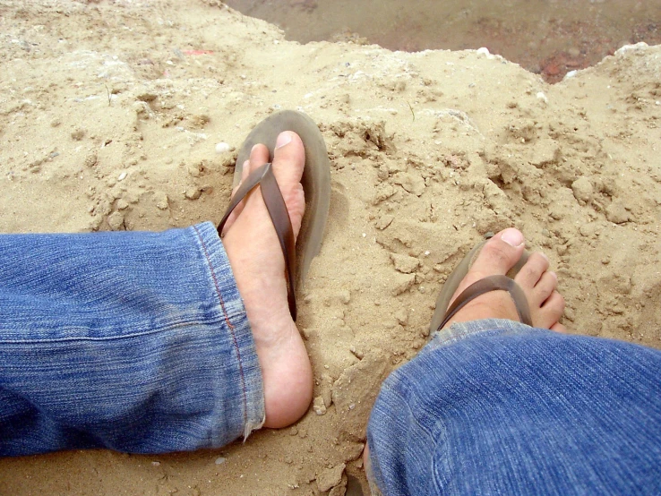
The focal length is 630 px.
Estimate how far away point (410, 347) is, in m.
0.461
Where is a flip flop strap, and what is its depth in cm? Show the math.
Location: (275, 217)
Opposite edges: (253, 170), (295, 319)
Apparent span = √((295 − 253)² + (319 − 170)²) = 155 px
True span ≈ 12.1 cm
Distance = focal length × true span / apparent span = 630 × 12.1 / 155 = 49.2 cm
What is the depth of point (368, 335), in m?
0.457
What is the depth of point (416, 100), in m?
0.587
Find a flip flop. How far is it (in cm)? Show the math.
Location: (275, 198)
Opposite edges: (280, 112), (295, 320)
Apparent span = √((295 − 280)² + (320 − 112)²) = 209 px
True span ≈ 16.8 cm
Distance = focal length × true span / apparent span = 630 × 16.8 / 209 = 50.6 cm
